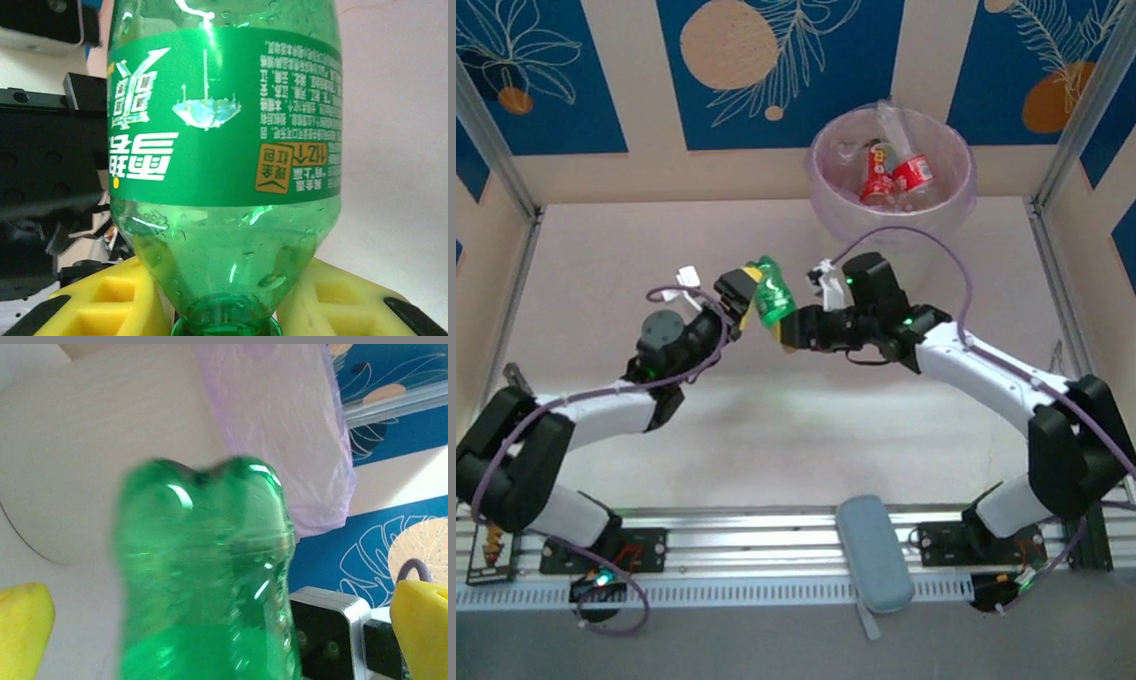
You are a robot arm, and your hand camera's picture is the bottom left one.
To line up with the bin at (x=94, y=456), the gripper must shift left.
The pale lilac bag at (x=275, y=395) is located 17.9 centimetres from the end effector's fingertips.
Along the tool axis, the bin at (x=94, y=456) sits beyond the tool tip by 18.7 centimetres.
